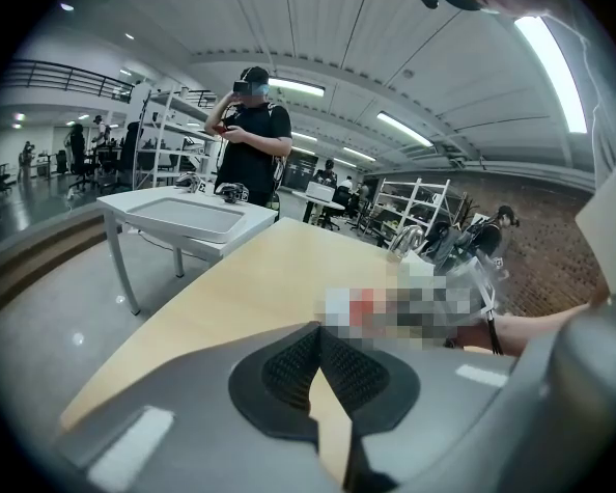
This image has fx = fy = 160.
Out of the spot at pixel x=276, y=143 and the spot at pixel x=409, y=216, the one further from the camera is the spot at pixel x=409, y=216.
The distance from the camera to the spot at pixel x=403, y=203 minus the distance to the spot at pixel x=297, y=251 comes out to 132 inches.
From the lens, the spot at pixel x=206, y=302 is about 10 inches away.
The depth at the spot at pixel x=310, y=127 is 171 inches.
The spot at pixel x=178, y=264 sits 43 inches from the camera.
